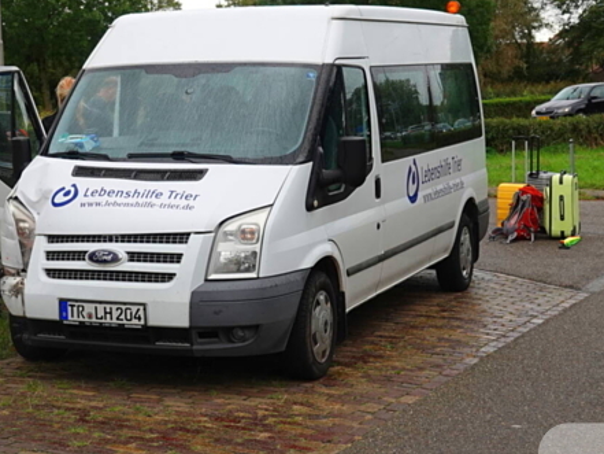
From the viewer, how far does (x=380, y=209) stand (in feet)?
30.9

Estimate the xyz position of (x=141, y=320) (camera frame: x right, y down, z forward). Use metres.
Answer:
(-0.92, 0.54, 7.66)

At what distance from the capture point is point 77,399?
7709 millimetres

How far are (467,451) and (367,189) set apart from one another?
283 cm

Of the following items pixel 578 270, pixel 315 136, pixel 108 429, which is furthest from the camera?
pixel 578 270

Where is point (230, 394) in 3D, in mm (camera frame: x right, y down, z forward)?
(-421, 981, 7922)

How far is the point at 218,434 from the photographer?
23.0 ft

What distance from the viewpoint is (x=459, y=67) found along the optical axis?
12057 millimetres

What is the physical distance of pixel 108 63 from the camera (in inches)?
356

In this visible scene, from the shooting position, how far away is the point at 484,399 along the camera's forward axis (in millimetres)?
7822

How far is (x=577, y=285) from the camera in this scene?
1232 cm

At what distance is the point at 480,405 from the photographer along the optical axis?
7688 mm

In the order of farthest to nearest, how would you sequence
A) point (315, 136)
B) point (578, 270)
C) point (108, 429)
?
point (578, 270)
point (315, 136)
point (108, 429)

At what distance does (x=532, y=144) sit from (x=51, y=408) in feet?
77.1

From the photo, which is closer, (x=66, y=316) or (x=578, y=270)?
(x=66, y=316)

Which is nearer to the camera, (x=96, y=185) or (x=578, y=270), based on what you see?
(x=96, y=185)

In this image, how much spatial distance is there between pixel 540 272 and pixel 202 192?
6.14 metres

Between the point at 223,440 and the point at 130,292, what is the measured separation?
122 cm

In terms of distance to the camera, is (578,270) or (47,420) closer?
(47,420)

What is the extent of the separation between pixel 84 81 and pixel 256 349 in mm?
2406

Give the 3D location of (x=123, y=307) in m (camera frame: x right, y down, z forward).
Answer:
(-1.02, 0.47, 7.69)

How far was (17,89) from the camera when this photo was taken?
1016 centimetres

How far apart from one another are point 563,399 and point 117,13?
6129cm
